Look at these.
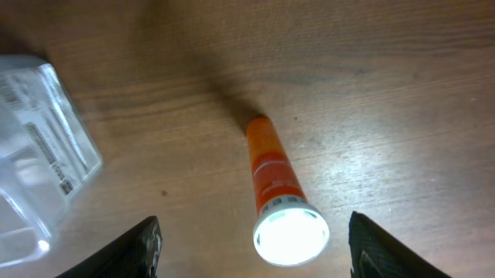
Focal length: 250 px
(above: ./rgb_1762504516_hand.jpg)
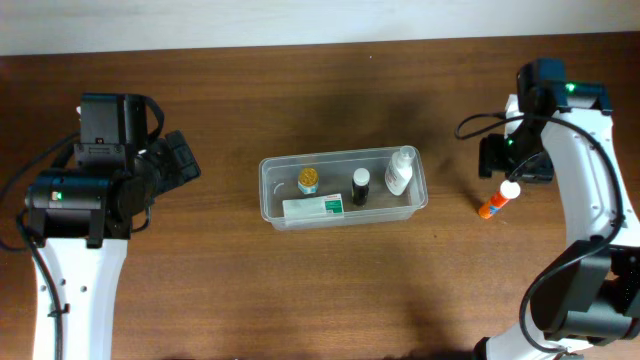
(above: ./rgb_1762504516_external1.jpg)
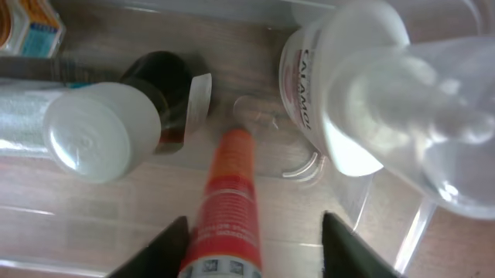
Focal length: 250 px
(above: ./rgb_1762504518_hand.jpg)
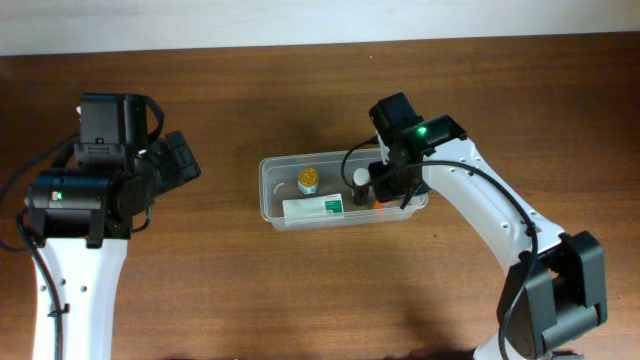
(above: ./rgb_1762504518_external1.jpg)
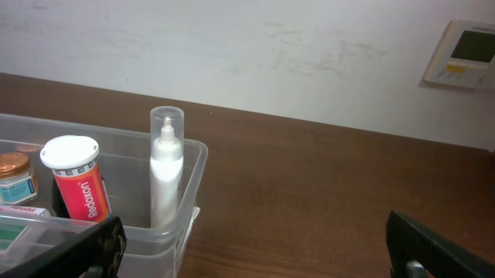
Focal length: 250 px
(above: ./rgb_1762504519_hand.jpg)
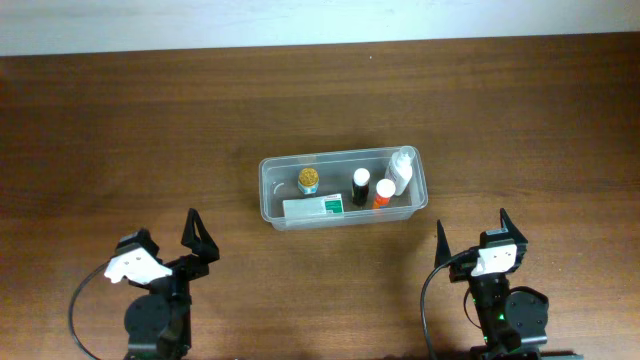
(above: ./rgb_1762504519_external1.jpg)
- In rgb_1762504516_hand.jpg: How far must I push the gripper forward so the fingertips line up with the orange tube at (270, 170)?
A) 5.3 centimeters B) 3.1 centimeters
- A
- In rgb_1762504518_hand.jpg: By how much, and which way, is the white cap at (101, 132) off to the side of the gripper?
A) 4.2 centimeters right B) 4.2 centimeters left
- B
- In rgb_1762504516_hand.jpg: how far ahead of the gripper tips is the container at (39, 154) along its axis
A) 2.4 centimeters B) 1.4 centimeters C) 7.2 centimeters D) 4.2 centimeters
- C
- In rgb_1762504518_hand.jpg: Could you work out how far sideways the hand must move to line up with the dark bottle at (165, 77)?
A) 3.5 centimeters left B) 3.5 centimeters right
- A
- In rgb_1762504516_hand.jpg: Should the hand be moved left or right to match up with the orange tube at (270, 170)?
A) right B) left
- A
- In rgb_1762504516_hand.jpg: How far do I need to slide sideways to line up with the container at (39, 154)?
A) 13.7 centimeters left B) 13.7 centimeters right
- A
